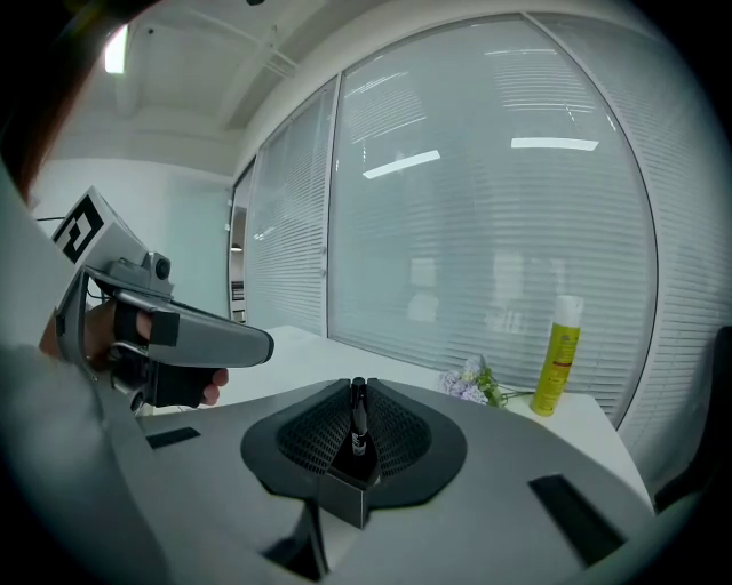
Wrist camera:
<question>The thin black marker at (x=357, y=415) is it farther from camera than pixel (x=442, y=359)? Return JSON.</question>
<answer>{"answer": false}</answer>
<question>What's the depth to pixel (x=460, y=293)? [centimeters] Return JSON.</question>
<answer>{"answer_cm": 41.9}</answer>
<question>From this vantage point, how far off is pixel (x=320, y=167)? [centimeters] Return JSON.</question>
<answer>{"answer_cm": 70.8}</answer>
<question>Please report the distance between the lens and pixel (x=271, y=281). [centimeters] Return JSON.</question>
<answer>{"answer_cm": 99.5}</answer>
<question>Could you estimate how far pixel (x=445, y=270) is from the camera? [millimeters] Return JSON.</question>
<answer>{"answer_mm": 439}</answer>
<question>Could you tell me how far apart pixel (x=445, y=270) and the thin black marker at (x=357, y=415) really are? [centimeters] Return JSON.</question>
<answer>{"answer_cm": 42.8}</answer>
